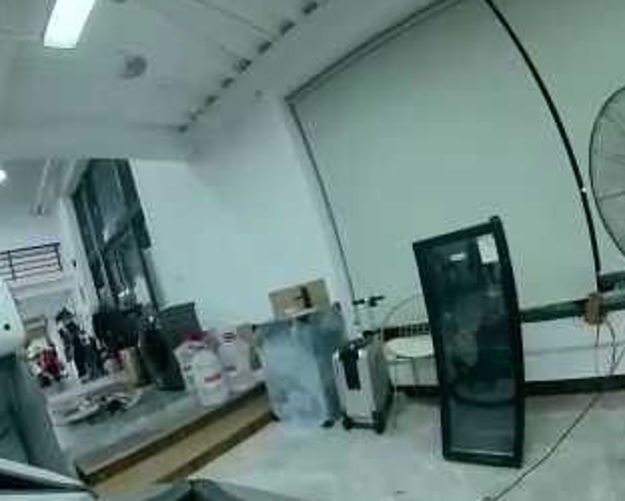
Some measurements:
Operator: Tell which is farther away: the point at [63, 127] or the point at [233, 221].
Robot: point at [233, 221]
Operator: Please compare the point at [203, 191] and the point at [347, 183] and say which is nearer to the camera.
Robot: point at [347, 183]
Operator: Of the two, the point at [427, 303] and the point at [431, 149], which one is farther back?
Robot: point at [431, 149]
